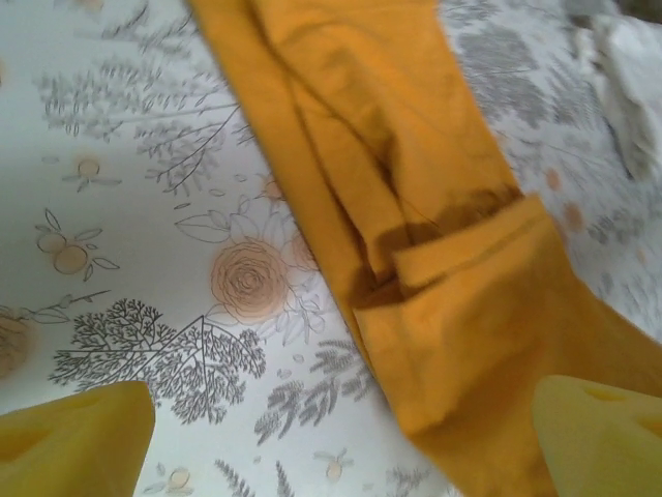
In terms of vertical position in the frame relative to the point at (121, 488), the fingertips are further up.
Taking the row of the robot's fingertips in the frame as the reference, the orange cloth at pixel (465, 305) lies above it.
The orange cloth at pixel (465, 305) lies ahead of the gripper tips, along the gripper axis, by 12.3 cm.
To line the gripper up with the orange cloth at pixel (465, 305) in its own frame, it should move 7.3 cm to the right and 5.8 cm down.
